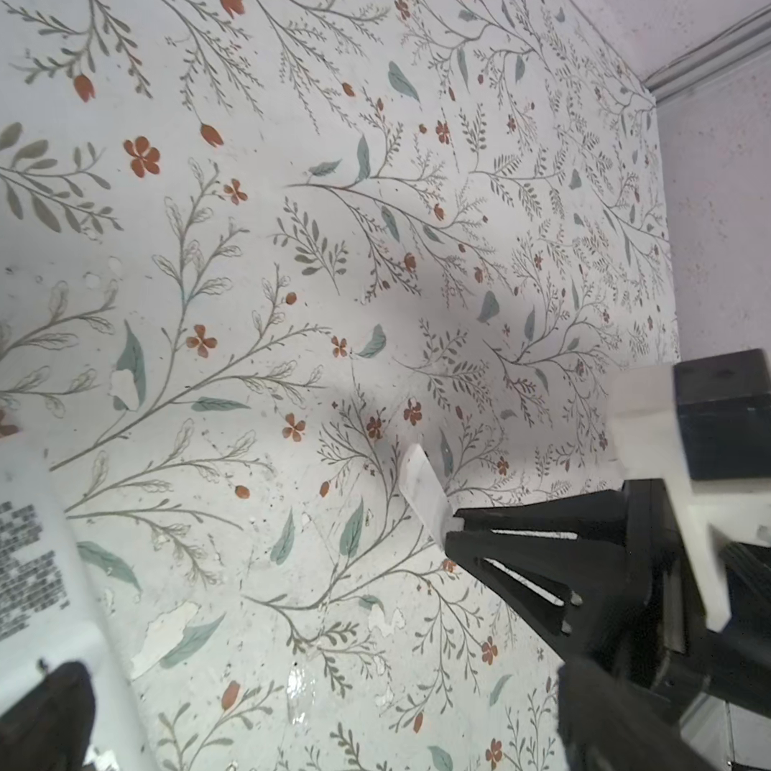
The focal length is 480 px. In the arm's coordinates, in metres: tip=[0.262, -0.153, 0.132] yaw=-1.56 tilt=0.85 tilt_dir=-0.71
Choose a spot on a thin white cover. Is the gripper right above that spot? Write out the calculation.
Thin white cover: pixel (423, 482)
Going straight down, the gripper lands at: (130, 582)
Offset right in the image ≈ 0.132 m
Offset up in the image ≈ 0.038 m
Image right, in the arm's axes = (cos(yaw), sin(yaw)) = (cos(-1.56), sin(-1.56)) = (0.011, -1.000)
Image up, in the arm's axes = (-sin(yaw), cos(yaw)) = (1.000, 0.011)
Move = offset right · image right + offset up · image up = 0.132 · (0.011, -1.000) + 0.038 · (1.000, 0.011) = (0.039, -0.132) m
New position = tip + move = (0.262, -0.153) + (0.039, -0.132) = (0.301, -0.285) m
Distance to move = √(0.039² + (-0.132)²) = 0.138 m
Lined up (within 0.02 m)? 0.138 ≥ 0.02, so no
